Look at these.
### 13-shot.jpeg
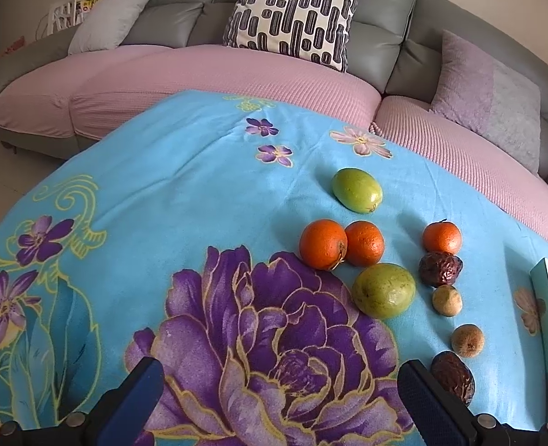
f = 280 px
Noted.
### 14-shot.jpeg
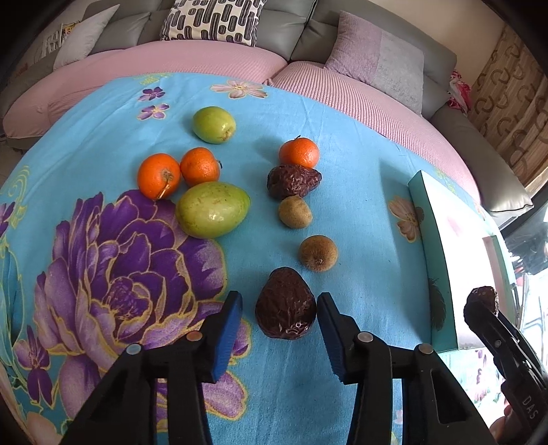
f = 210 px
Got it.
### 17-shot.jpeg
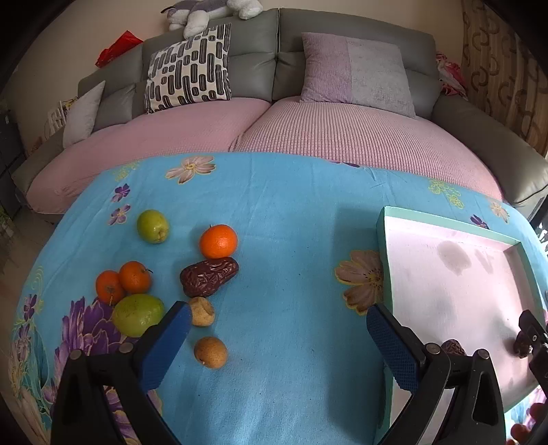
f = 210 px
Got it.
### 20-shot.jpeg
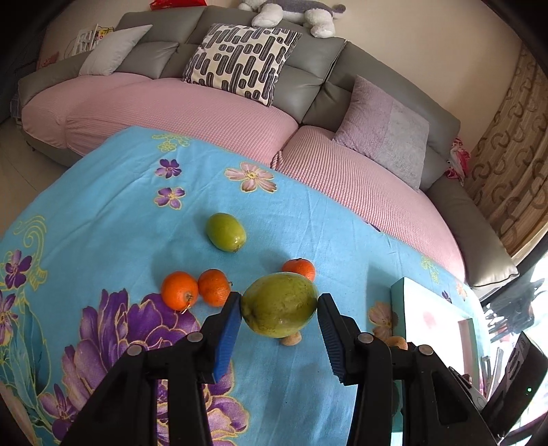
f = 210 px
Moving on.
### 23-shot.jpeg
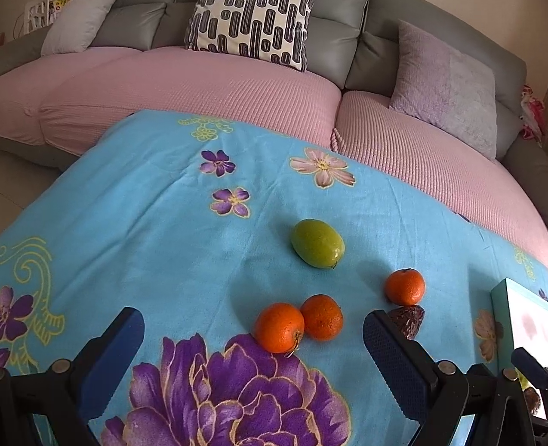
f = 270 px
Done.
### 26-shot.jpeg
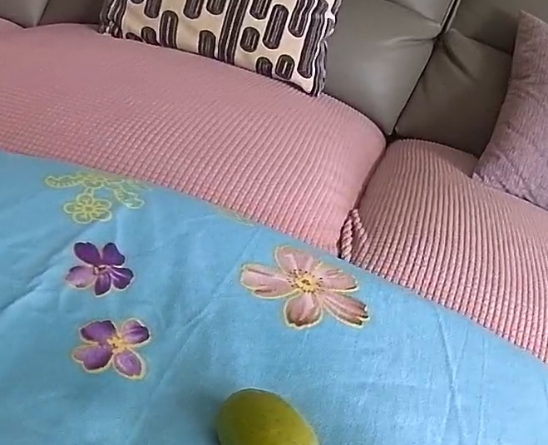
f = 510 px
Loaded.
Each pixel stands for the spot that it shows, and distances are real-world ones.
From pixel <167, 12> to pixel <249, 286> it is 23 in.
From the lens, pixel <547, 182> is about 27 in away.
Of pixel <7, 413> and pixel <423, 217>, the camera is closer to pixel <7, 413>.
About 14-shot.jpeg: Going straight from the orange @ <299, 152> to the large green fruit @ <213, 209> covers 4 in.
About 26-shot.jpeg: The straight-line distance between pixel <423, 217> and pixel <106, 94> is 15 in.
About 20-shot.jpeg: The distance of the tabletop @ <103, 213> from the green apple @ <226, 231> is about 6 in.
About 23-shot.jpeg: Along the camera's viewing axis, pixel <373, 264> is 10 in out.
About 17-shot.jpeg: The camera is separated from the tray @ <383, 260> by 7 in.
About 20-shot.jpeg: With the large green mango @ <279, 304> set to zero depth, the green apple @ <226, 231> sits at 5 in.
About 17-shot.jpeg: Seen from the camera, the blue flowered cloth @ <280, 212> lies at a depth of 9 in.
